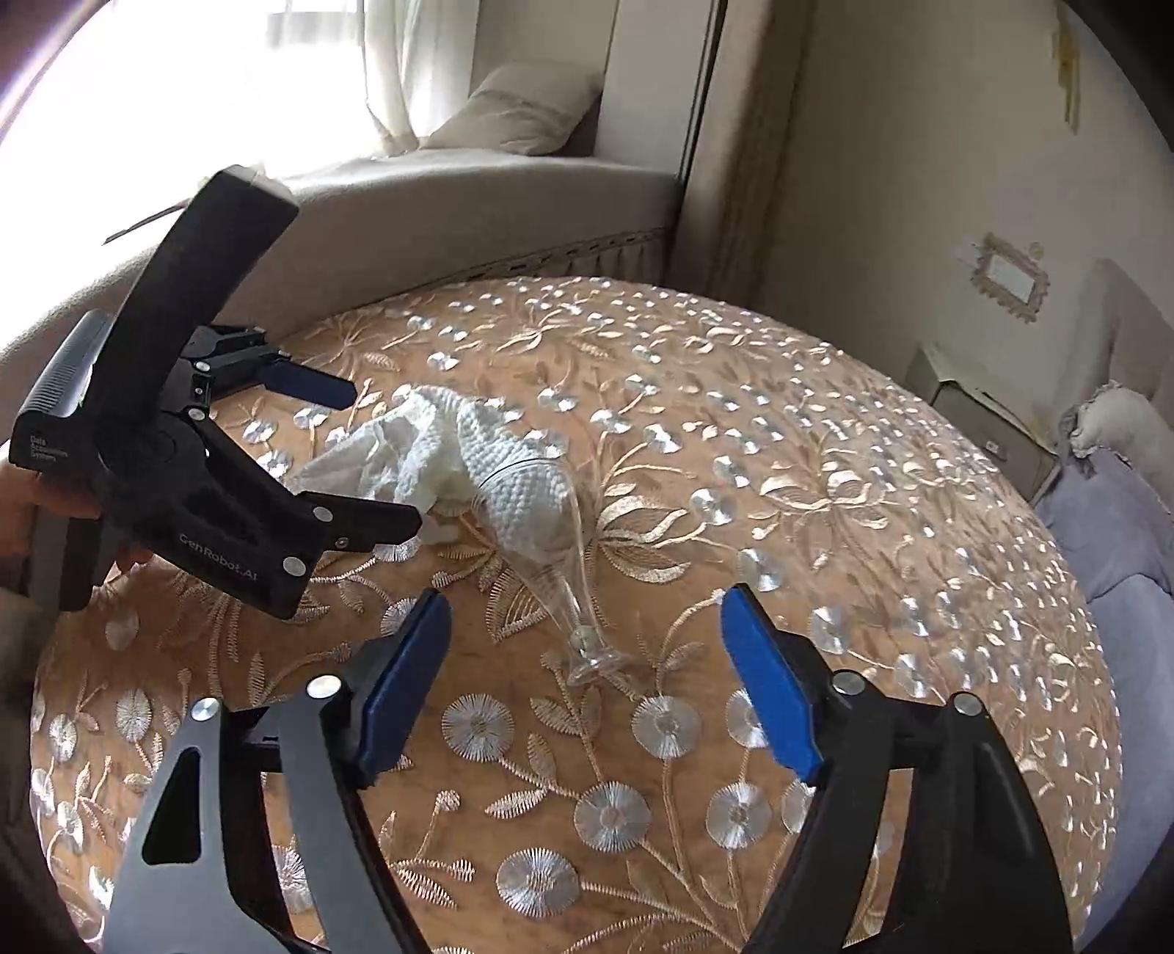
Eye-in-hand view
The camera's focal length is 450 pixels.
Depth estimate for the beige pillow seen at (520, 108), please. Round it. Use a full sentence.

In this image, the depth of the beige pillow seen at (520, 108) is roughly 32 inches.

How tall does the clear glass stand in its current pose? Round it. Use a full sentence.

In this pose, the height of the clear glass is 1 inch.

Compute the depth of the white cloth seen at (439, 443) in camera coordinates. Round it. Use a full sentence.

The white cloth seen at (439, 443) lies at roughly 7 inches from the camera.

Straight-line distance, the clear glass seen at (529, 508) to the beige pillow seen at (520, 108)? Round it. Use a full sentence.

A string stretched from the clear glass seen at (529, 508) to the beige pillow seen at (520, 108) would measure 44 inches.

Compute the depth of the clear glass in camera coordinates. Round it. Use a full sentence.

The clear glass appears at a camera distance of 7 inches.

